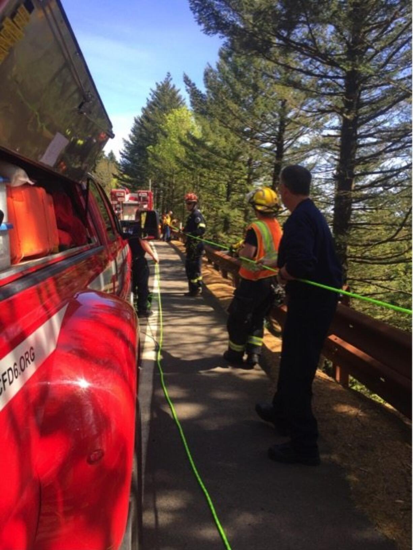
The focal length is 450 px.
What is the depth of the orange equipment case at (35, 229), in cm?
207.0
